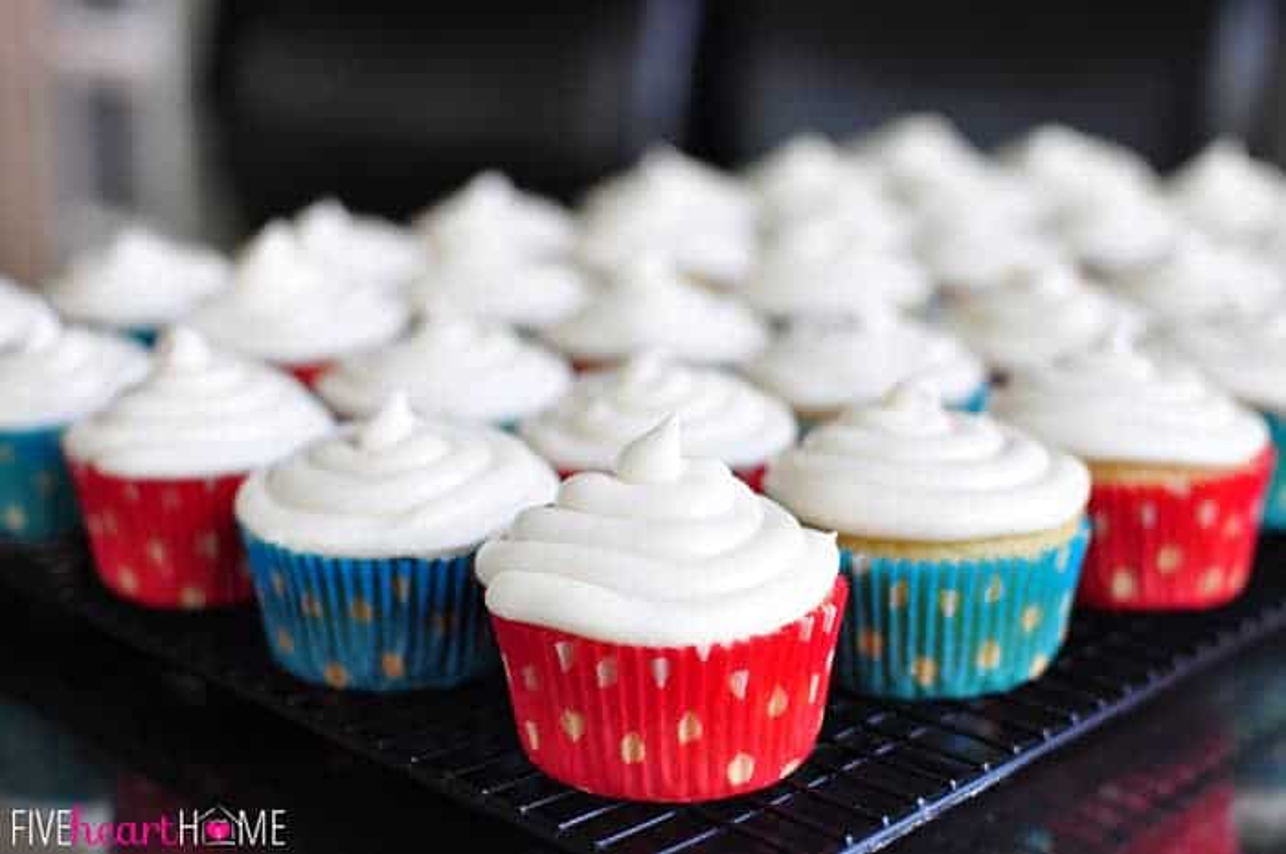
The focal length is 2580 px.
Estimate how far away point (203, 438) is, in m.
0.620
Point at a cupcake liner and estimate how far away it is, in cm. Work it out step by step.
Position in the image: (671, 707)
Edges: (517, 715), (825, 700)
Apparent size = sqrt((825 - 517)^2 + (715 - 700)^2) = 308 px
Real size: about 6.3 cm
Depth = focal length * real size / apparent size = 2580 * 6.3 / 308 = 52.8 cm
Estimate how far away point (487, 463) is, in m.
0.586
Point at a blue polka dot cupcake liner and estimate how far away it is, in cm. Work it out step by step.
Position in the image: (372, 618)
Edges: (256, 595), (493, 641)
Apparent size = sqrt((493 - 256)^2 + (641 - 595)^2) = 241 px
Real size: about 5.4 cm
Depth = focal length * real size / apparent size = 2580 * 5.4 / 241 = 57.8 cm
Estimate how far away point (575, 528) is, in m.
0.529
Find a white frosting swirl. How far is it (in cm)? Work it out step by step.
Position in the image: (658, 555)
Edges: (478, 555), (834, 555)
Apparent size = 834 - 478 = 356 px
Real size: about 7.2 cm
Depth = focal length * real size / apparent size = 2580 * 7.2 / 356 = 52.2 cm
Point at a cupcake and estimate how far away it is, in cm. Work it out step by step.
Position in the image: (665, 629)
Edges: (555, 504), (787, 772)
Apparent size = sqrt((787 - 555)^2 + (772 - 504)^2) = 354 px
Real size: about 7.2 cm
Depth = focal length * real size / apparent size = 2580 * 7.2 / 354 = 52.5 cm
